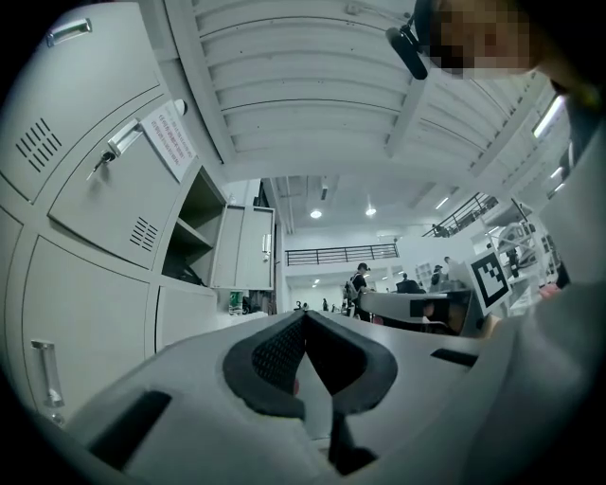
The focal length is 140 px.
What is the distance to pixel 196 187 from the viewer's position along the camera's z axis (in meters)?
0.532

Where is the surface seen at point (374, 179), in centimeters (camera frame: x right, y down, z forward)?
(239.1, -199.8, 424.2)

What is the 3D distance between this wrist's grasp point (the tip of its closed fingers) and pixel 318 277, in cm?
639.9

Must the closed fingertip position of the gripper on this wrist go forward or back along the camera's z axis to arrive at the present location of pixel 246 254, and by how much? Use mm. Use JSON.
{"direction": "forward", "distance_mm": 498}

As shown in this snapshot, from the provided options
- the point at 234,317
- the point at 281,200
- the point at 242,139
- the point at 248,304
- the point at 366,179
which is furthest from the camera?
the point at 281,200

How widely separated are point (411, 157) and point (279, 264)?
5177mm

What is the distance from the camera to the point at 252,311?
773mm

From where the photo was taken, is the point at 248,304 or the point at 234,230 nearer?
the point at 234,230

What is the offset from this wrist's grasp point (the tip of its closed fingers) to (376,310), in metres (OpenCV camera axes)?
(0.076, 0.026, 0.032)

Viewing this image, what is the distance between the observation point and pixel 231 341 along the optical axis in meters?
0.061

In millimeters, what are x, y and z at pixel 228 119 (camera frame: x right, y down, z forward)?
(-728, -1189, 1075)

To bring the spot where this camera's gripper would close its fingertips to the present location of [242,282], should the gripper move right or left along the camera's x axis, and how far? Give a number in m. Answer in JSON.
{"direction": "left", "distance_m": 0.253}

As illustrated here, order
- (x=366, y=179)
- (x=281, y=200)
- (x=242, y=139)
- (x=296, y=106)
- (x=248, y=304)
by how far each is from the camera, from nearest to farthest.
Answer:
(x=248, y=304)
(x=296, y=106)
(x=242, y=139)
(x=366, y=179)
(x=281, y=200)

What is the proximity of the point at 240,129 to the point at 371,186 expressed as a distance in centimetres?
454.2

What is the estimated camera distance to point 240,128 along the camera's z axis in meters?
1.180

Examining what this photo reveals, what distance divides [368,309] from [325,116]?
64.33 inches

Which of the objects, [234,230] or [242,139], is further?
[242,139]

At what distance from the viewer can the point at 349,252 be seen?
638.4cm

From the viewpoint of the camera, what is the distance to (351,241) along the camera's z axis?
255.37 inches

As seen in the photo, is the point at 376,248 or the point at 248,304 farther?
the point at 376,248

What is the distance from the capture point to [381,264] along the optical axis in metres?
6.140

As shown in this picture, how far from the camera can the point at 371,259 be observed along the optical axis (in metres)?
6.276

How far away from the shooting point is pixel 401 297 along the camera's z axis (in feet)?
0.430

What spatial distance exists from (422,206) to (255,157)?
7020 millimetres

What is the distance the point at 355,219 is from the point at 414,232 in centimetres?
328.5

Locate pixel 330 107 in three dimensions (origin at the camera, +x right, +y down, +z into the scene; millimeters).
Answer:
(272, -1257, 1057)

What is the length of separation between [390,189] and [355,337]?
5.847 metres
